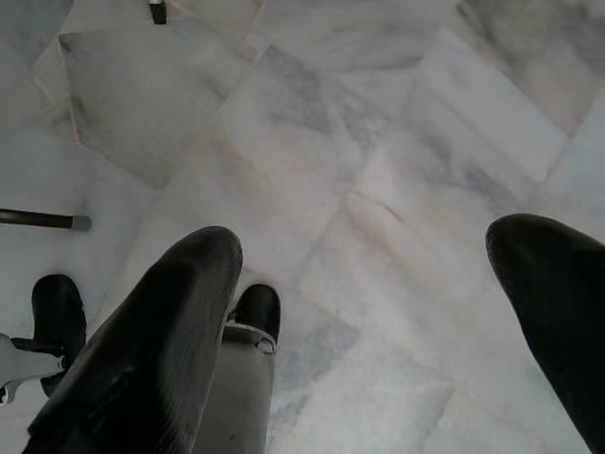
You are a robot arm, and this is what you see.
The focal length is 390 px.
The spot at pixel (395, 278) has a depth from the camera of 65 centimetres.
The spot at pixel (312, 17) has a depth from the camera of 70 centimetres.
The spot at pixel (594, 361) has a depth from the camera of 7 centimetres.
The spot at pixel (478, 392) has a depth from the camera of 64 centimetres.
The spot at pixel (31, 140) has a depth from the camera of 64 centimetres.
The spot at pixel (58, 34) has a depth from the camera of 67 centimetres.
